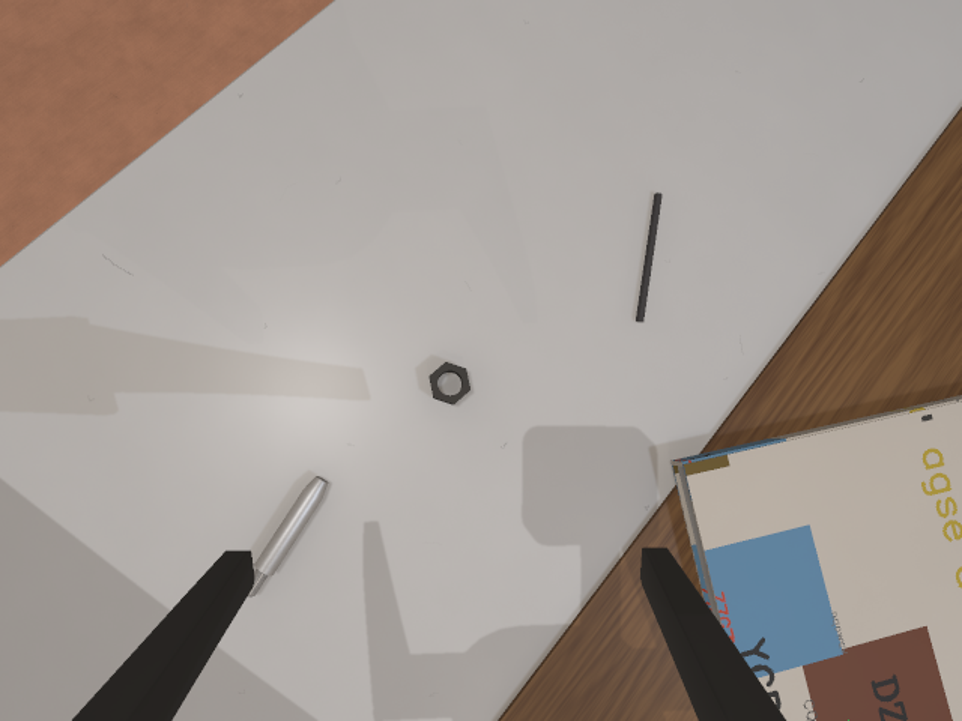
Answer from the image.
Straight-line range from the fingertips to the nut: 11.1 centimetres.
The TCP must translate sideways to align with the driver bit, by 8.5 centimetres right.
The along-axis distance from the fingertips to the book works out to 8.9 centimetres.
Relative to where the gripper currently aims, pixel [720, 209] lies 12.2 centimetres right and 8.4 centimetres up.
